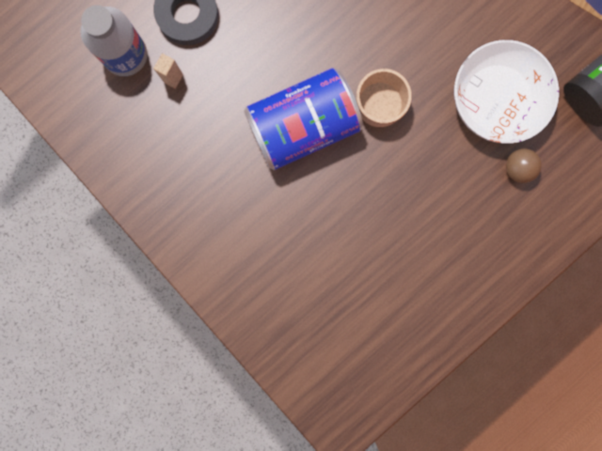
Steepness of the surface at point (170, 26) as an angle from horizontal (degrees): 0
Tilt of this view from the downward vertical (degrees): 3
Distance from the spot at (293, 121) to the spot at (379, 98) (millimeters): 126
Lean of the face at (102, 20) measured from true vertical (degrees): 90
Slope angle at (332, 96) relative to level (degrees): 4
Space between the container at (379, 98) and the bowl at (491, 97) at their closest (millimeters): 48
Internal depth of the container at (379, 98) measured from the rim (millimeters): 39
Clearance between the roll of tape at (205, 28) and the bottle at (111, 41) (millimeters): 22
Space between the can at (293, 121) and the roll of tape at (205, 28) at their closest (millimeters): 99
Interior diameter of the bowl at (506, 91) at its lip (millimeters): 108
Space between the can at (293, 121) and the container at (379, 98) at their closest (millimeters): 5
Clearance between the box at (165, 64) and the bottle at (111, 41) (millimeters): 29
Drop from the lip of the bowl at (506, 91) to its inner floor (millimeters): 35
